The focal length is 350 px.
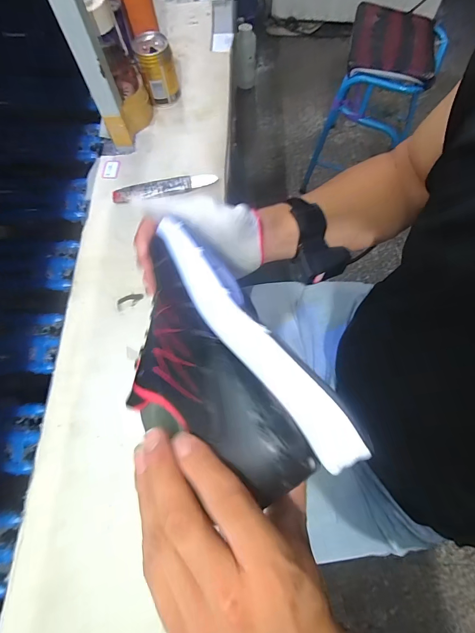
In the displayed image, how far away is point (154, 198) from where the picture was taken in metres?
0.537

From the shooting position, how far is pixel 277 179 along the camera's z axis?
141.2cm

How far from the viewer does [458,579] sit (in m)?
0.988

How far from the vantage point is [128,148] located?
0.589 metres

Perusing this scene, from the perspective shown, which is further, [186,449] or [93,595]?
[93,595]

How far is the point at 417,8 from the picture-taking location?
5.096 feet

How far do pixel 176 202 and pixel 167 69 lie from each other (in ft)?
0.754

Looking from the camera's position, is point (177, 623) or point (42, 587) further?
point (42, 587)

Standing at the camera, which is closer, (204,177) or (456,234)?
(456,234)

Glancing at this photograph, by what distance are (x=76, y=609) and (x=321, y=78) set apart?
1.977 m

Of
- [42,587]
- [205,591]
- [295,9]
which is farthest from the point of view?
[295,9]

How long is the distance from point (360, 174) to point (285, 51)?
1679 millimetres

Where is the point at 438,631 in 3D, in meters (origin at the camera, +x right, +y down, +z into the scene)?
(0.529, 0.825, 0.936)

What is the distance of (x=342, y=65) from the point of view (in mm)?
1610

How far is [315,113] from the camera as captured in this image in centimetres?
153.3

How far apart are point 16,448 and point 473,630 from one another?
1223mm

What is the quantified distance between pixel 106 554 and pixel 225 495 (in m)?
0.304

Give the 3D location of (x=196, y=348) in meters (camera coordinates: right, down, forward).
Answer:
(-0.027, 0.020, 0.227)

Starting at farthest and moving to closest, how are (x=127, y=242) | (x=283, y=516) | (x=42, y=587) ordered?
(x=127, y=242) > (x=42, y=587) > (x=283, y=516)

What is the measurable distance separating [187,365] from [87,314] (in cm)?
32.0

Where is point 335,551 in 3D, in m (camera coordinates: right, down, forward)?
(0.149, 0.354, 0.534)

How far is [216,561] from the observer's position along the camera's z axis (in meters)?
0.180

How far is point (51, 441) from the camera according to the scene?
43.5 centimetres
